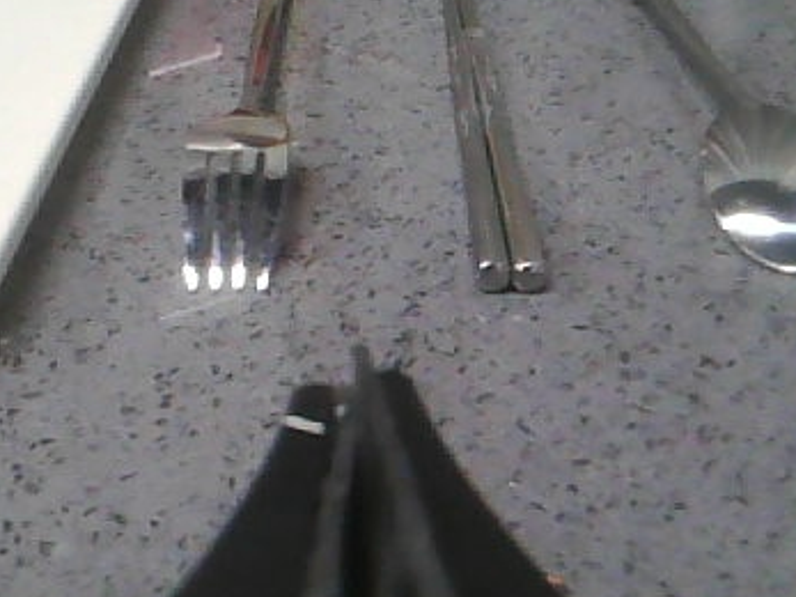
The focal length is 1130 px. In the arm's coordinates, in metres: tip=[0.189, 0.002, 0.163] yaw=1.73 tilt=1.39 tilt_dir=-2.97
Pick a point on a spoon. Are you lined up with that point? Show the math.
Spoon: pixel (746, 127)
Going straight down, the gripper lands: below the picture
Offset right in the picture: about 0.090 m
Offset up in the picture: about 0.150 m
Picture right, in the arm's axes = (cos(yaw), sin(yaw)) = (cos(1.73), sin(1.73)) = (-0.159, 0.987)
Picture up, in the arm's axes = (-sin(yaw), cos(yaw)) = (-0.987, -0.159)
Move = offset right * picture right + offset up * picture up = 0.090 * (-0.159, 0.987) + 0.150 * (-0.987, -0.159) = (-0.162, 0.065) m
New position = tip + move = (0.189, 0.002) + (-0.162, 0.065) = (0.027, 0.067) m
Length of the move = sqrt((-0.162)^2 + 0.065^2) = 0.175 m
Lined up (within 0.02 m)? 0.175 >= 0.02, so no
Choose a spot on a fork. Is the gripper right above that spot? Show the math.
Fork: pixel (246, 127)
Going straight down, the gripper lands: below the picture
Offset right in the picture: about -0.026 m
Offset up in the picture: about 0.135 m
Picture right, in the arm's axes = (cos(yaw), sin(yaw)) = (cos(1.73), sin(1.73)) = (-0.159, 0.987)
Picture up, in the arm's axes = (-sin(yaw), cos(yaw)) = (-0.987, -0.159)
Move = offset right * picture right + offset up * picture up = -0.026 * (-0.159, 0.987) + 0.135 * (-0.987, -0.159) = (-0.129, -0.047) m
New position = tip + move = (0.189, 0.002) + (-0.129, -0.047) = (0.060, -0.045) m
Length of the move = sqrt((-0.129)^2 + (-0.047)^2) = 0.137 m
Lined up (within 0.02 m)? 0.137 >= 0.02, so no
